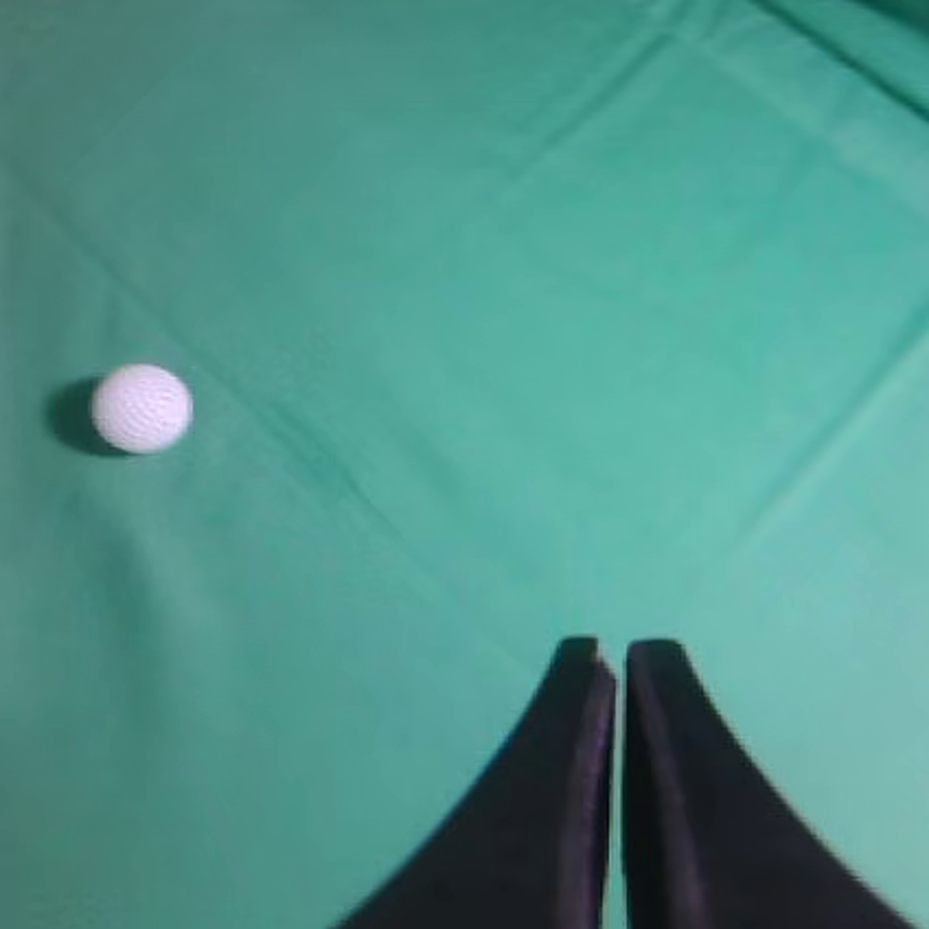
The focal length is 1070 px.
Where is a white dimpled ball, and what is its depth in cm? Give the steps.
Location: (141, 410)
Opposite edges: (142, 364), (142, 452)
Size in the image = 452 − 364 = 88 px
Real size ≈ 4.0 cm
Distance from the camera = focal length × real size ÷ size in the image = 1070 × 4.0 ÷ 88 = 48.6 cm
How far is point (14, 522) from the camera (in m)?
0.504
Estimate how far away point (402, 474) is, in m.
0.521
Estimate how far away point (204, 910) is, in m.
0.436
